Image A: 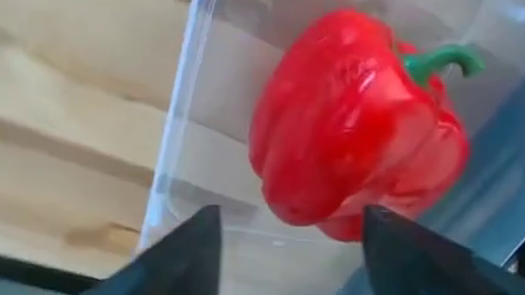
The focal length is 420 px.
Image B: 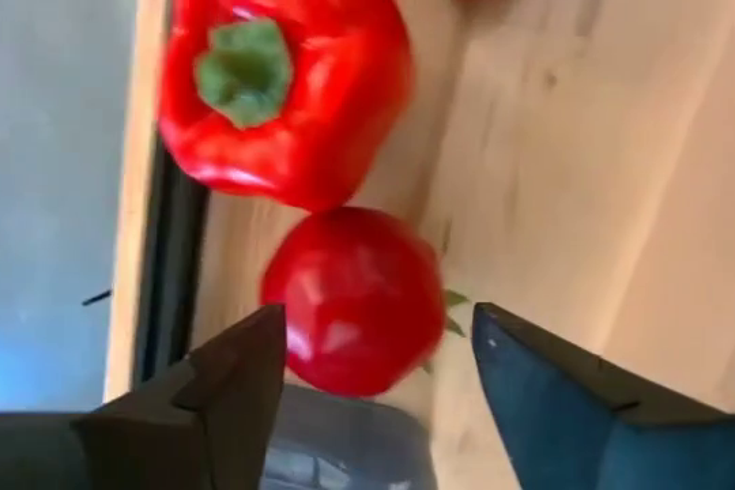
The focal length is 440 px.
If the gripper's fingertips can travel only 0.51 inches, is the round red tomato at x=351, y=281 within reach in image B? No.
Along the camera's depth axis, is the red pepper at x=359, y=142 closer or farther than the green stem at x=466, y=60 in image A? Closer.
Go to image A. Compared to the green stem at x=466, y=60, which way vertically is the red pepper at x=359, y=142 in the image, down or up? Down.
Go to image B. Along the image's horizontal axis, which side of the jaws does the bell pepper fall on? Left.
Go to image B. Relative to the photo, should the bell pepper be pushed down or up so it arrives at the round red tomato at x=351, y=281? Down.
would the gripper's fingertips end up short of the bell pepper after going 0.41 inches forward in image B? Yes.
